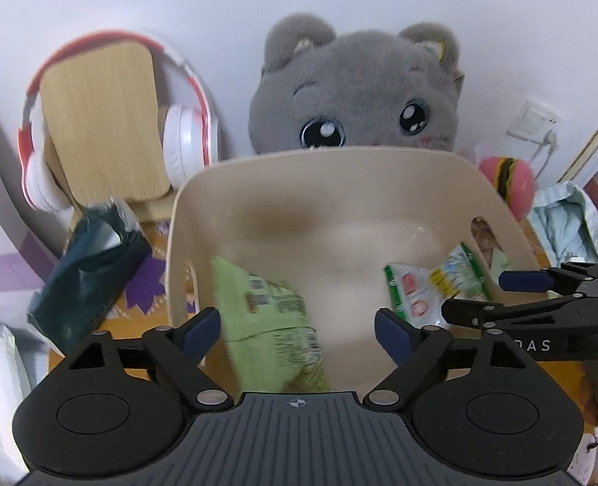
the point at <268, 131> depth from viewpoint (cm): 26.5
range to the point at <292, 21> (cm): 20.5
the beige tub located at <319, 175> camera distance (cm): 25.3
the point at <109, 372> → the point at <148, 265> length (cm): 25.2
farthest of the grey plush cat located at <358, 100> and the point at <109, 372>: grey plush cat located at <358, 100>
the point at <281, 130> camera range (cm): 26.3
